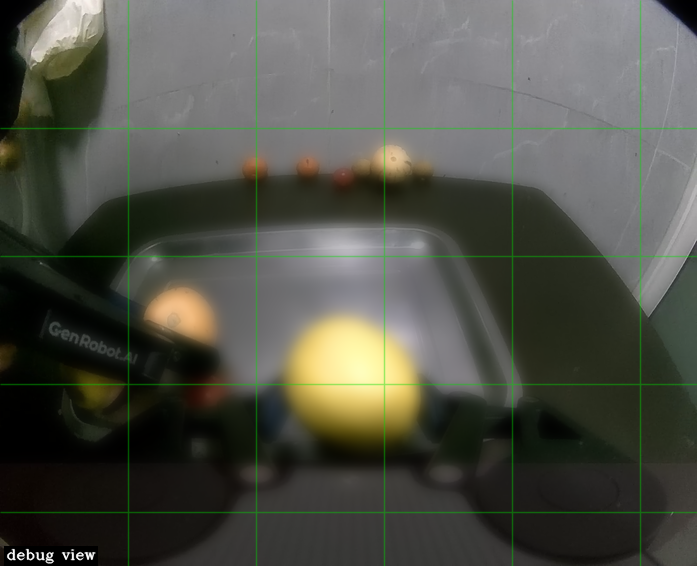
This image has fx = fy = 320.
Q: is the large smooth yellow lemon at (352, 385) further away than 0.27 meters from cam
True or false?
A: False
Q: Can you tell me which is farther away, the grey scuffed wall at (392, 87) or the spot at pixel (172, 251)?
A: The farther one is the grey scuffed wall at (392, 87).
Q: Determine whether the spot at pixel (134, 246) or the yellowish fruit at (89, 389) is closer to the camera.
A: The yellowish fruit at (89, 389).
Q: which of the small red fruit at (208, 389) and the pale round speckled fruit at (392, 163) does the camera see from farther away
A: the pale round speckled fruit
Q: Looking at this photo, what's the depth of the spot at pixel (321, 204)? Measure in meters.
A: Approximately 0.350 meters.
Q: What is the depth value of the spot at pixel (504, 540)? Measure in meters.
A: It's 0.034 meters away.
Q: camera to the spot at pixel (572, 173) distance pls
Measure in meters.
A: Approximately 0.406 meters.
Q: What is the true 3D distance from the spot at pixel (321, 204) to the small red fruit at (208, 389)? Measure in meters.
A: I get 0.246 meters.
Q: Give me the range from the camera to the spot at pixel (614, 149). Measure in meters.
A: About 0.366 meters from the camera.
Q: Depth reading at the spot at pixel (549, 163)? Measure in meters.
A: Looks like 0.399 meters.
